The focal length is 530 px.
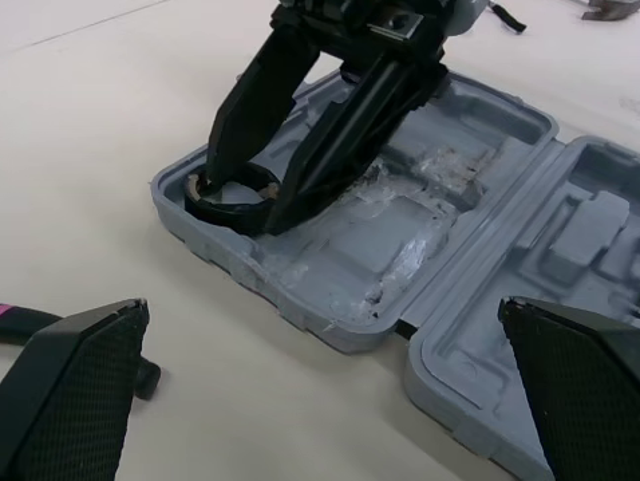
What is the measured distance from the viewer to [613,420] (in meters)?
0.070

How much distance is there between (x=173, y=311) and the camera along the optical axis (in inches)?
7.95

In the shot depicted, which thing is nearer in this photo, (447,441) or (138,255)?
(447,441)

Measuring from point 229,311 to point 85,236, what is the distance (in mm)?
77

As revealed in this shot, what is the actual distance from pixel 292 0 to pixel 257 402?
14.7cm

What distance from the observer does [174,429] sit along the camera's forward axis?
0.167 metres

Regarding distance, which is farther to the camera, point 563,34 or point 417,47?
point 563,34

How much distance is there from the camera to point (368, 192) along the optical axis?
10.06 inches

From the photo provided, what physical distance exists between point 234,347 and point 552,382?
12.9cm

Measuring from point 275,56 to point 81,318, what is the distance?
164 millimetres

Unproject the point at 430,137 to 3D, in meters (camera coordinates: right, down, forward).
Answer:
(0.060, -0.056, 0.295)

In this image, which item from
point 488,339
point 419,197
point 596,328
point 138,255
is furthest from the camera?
point 419,197

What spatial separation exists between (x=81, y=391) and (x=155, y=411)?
0.363ft

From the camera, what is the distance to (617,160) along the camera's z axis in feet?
0.931

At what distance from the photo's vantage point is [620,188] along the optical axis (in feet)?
0.937

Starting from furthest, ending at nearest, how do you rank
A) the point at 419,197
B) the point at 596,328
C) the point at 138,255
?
the point at 419,197
the point at 138,255
the point at 596,328

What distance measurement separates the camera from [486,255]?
0.724ft

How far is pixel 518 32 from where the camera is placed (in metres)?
0.445

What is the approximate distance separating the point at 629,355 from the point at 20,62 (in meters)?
0.364

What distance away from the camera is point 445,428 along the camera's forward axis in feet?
0.593

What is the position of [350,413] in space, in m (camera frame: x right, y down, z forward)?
(0.010, 0.060, 0.180)

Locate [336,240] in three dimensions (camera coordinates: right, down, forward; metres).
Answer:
(0.007, 0.000, 0.230)

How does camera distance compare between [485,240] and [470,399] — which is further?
[485,240]
